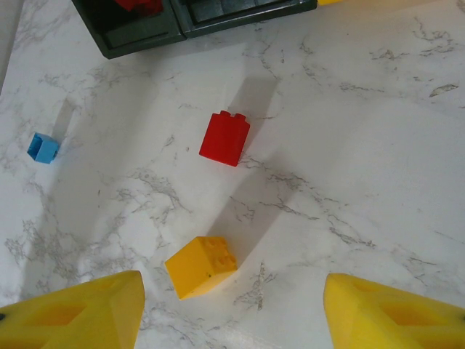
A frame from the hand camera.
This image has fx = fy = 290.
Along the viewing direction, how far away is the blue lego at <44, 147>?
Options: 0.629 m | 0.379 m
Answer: 0.379 m
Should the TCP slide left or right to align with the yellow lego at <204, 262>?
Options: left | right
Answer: left
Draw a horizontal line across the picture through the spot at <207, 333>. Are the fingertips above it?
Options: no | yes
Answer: yes
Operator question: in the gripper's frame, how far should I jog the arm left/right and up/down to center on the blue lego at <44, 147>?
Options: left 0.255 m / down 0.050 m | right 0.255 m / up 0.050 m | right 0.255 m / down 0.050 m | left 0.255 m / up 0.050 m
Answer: left 0.255 m / down 0.050 m
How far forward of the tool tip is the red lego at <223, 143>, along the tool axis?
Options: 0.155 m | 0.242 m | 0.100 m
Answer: 0.155 m
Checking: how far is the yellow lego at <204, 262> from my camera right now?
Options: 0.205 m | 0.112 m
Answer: 0.205 m
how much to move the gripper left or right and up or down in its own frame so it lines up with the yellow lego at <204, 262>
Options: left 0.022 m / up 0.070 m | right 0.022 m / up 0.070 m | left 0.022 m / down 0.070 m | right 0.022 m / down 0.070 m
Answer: left 0.022 m / down 0.070 m
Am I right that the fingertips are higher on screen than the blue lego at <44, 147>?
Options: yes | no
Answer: no
